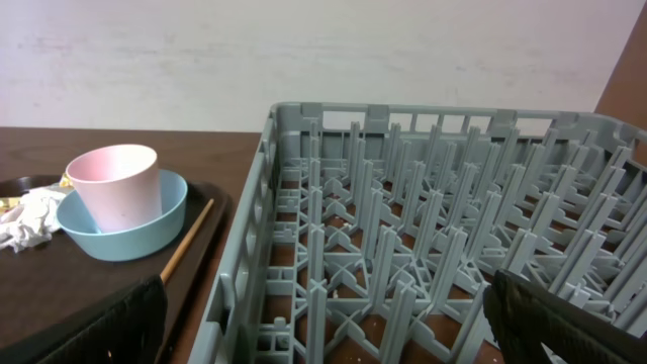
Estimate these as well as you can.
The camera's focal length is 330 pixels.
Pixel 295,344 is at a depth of 23.8 centimetres.
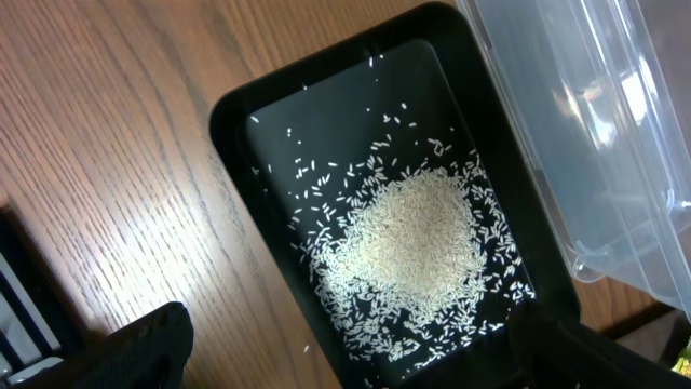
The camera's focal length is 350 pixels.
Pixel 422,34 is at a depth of 25.9 centimetres.
